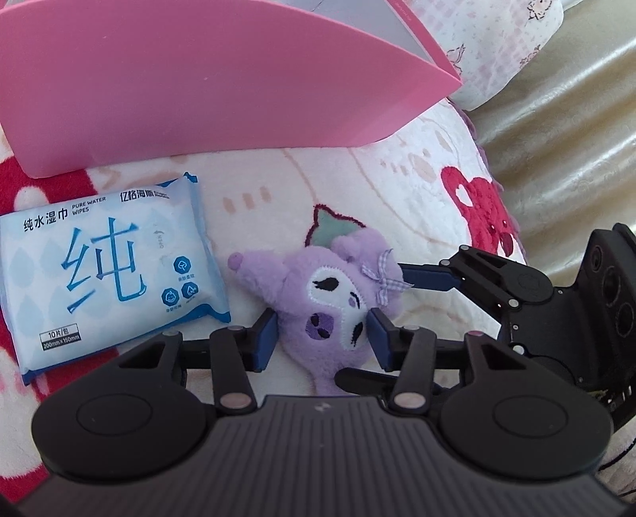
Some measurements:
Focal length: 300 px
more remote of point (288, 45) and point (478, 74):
Point (478, 74).
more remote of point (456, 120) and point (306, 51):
Point (456, 120).
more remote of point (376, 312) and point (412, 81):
Point (412, 81).
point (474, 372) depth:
7 centimetres.
